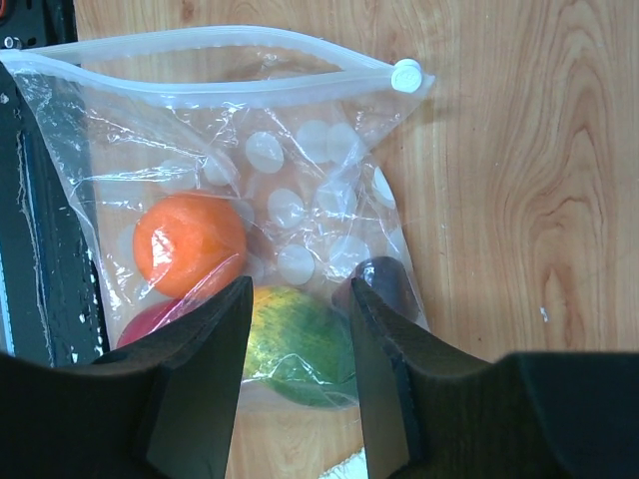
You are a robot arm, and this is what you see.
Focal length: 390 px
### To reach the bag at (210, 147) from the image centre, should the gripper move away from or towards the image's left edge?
towards

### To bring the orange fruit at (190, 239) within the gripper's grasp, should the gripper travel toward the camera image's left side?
yes

